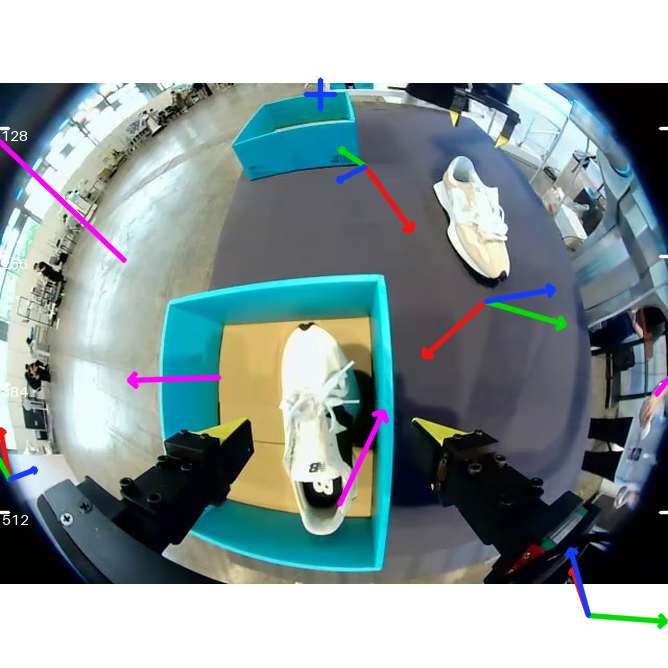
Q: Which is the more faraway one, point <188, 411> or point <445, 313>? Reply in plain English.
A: That's point <445, 313>.
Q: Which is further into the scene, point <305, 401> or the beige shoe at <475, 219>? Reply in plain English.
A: The farther one is the beige shoe at <475, 219>.
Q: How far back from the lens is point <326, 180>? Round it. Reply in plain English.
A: Its depth is about 0.44 meters.
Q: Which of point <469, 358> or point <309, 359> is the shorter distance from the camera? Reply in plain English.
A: Point <309, 359> is the nearer one.
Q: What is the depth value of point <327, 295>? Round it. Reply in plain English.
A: 0.27 meters from the camera.
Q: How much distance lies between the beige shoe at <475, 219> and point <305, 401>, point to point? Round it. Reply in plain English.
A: Around 0.42 meters.
